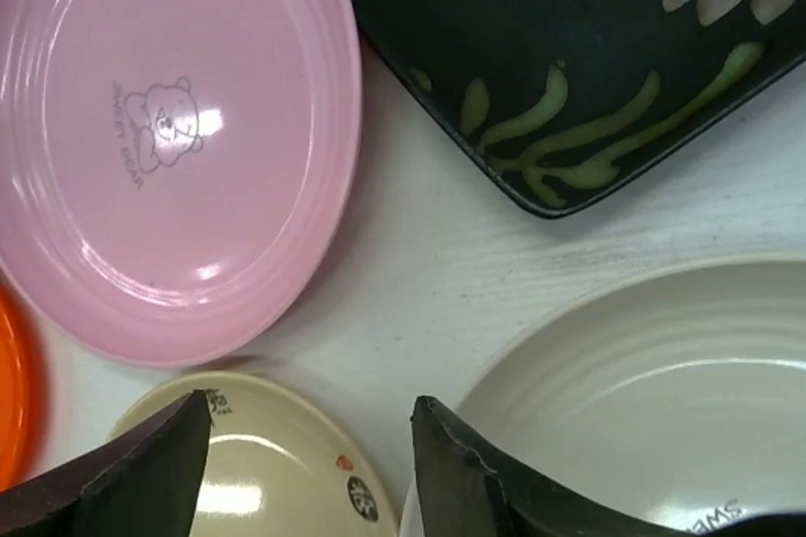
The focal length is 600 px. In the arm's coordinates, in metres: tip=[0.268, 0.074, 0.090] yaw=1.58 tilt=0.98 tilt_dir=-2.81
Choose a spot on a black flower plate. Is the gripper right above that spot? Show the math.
Black flower plate: pixel (568, 78)
Going straight down, the gripper lands at: (407, 393)
Gap right in the image ≈ 0.057 m
Gap up in the image ≈ 0.099 m
Image right, in the arm's axes = (cos(yaw), sin(yaw)) = (cos(1.58), sin(1.58)) = (-0.009, 1.000)
Image up, in the arm's axes = (-sin(yaw), cos(yaw)) = (-1.000, -0.009)
Move = gap right × image right + gap up × image up = 0.057 × (-0.009, 1.000) + 0.099 × (-1.000, -0.009) = (-0.100, 0.056) m
Target = tip + move = (0.268, 0.074) + (-0.100, 0.056) = (0.168, 0.130) m
Length of the move = √((-0.100)² + 0.056²) = 0.115 m
Lined up (within 0.02 m)? 0.115 ≥ 0.02, so no
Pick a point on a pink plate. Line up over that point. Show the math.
Pink plate: pixel (157, 126)
Going straight down, the gripper lands at: (407, 393)
Gap right in the image ≈ -0.110 m
Gap up in the image ≈ 0.113 m
Image right, in the arm's axes = (cos(yaw), sin(yaw)) = (cos(1.58), sin(1.58)) = (-0.009, 1.000)
Image up, in the arm's axes = (-sin(yaw), cos(yaw)) = (-1.000, -0.009)
Move = gap right × image right + gap up × image up = -0.110 × (-0.009, 1.000) + 0.113 × (-1.000, -0.009) = (-0.112, -0.111) m
Target = tip + move = (0.268, 0.074) + (-0.112, -0.111) = (0.156, -0.037) m
Length of the move = √((-0.112)² + (-0.111)²) = 0.158 m
Lined up already (within 0.02 m)? 0.158 ≥ 0.02, so no
